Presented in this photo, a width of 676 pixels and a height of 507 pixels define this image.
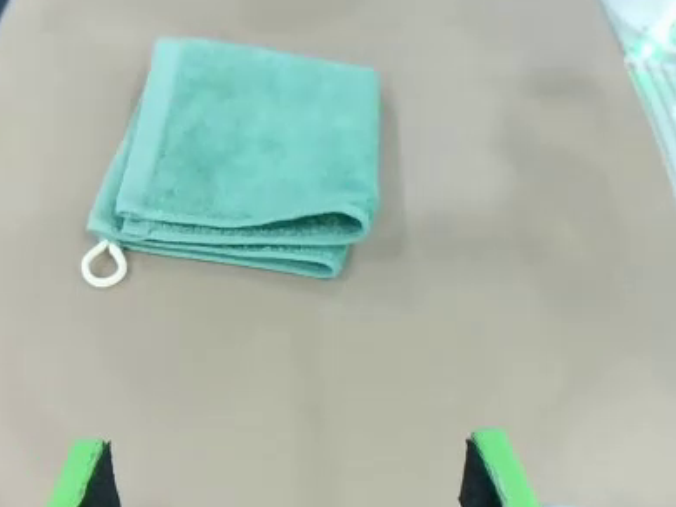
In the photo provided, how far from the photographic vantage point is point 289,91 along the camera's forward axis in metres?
0.466

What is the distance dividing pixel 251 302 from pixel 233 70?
0.188 metres

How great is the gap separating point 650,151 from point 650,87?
325mm

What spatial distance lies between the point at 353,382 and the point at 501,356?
9.9 centimetres

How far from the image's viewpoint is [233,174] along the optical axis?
0.430 m

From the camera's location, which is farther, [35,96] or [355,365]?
[35,96]

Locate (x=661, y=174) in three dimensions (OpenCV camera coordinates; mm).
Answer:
(280, -70, 495)

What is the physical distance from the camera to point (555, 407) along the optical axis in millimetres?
381

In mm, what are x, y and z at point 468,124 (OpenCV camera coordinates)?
(104, -102, 487)

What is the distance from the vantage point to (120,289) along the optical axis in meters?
0.382

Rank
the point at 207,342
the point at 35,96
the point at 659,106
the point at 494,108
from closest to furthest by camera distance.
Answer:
the point at 207,342 → the point at 35,96 → the point at 494,108 → the point at 659,106

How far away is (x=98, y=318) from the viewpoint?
1.216 ft

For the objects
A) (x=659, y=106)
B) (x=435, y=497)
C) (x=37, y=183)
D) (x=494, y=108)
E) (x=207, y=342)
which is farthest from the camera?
(x=659, y=106)

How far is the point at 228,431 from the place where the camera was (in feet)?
1.143

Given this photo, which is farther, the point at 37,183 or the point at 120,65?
the point at 120,65

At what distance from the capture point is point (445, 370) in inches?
15.13

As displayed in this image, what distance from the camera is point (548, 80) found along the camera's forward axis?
528 mm

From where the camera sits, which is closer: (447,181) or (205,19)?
(447,181)

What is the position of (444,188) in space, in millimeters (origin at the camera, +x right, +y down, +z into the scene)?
(77, -47, 453)

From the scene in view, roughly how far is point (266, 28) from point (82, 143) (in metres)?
0.187

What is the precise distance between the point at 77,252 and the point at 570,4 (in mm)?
532

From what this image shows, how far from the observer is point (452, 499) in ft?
1.132

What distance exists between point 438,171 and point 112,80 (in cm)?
26.4
